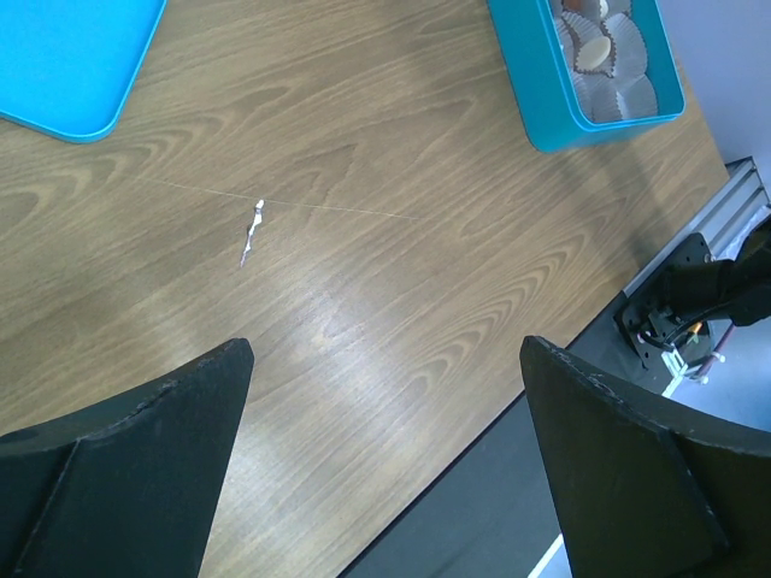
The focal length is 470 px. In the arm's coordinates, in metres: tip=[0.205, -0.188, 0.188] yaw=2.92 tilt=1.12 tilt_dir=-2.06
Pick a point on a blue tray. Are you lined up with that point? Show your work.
Blue tray: pixel (70, 53)
Where the gripper would land if lowered vertically: (259, 363)
Gap right in the image ≈ -0.118 m
Gap up in the image ≈ 0.179 m
Image right, in the arm's axes = (cos(yaw), sin(yaw)) = (cos(2.92), sin(2.92)) = (-0.976, 0.220)
Image up, in the arm's axes = (-sin(yaw), cos(yaw)) = (-0.220, -0.976)
Move = gap right * image right + gap up * image up = -0.118 * (-0.976, 0.220) + 0.179 * (-0.220, -0.976) = (0.076, -0.201) m
Target = tip + move = (0.205, -0.188) + (0.076, -0.201) = (0.281, -0.389) m
Distance to move = sqrt(0.076^2 + (-0.201)^2) = 0.215 m
Lined up (within 0.02 m)? 0.215 >= 0.02, so no
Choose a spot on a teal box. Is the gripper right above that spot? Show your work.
Teal box: pixel (558, 125)
Where the gripper would land if lowered vertically: (259, 363)
Gap right in the image ≈ 0.249 m
Gap up in the image ≈ 0.210 m
Image right, in the arm's axes = (cos(yaw), sin(yaw)) = (cos(2.92), sin(2.92)) = (-0.976, 0.220)
Image up, in the arm's axes = (-sin(yaw), cos(yaw)) = (-0.220, -0.976)
Move = gap right * image right + gap up * image up = 0.249 * (-0.976, 0.220) + 0.210 * (-0.220, -0.976) = (-0.289, -0.150) m
Target = tip + move = (0.205, -0.188) + (-0.289, -0.150) = (-0.084, -0.338) m
Distance to move = sqrt((-0.289)^2 + (-0.150)^2) = 0.326 m
Lined up (within 0.02 m)? 0.326 >= 0.02, so no
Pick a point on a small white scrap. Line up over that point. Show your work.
Small white scrap: pixel (260, 204)
Where the gripper would land if lowered vertically: (259, 363)
Gap right in the image ≈ -0.004 m
Gap up in the image ≈ 0.107 m
Image right, in the arm's axes = (cos(yaw), sin(yaw)) = (cos(2.92), sin(2.92)) = (-0.976, 0.220)
Image up, in the arm's axes = (-sin(yaw), cos(yaw)) = (-0.220, -0.976)
Move = gap right * image right + gap up * image up = -0.004 * (-0.976, 0.220) + 0.107 * (-0.220, -0.976) = (-0.020, -0.105) m
Target = tip + move = (0.205, -0.188) + (-0.020, -0.105) = (0.185, -0.293) m
Distance to move = sqrt((-0.020)^2 + (-0.105)^2) = 0.107 m
Already lined up (within 0.02 m)? 0.107 >= 0.02, so no
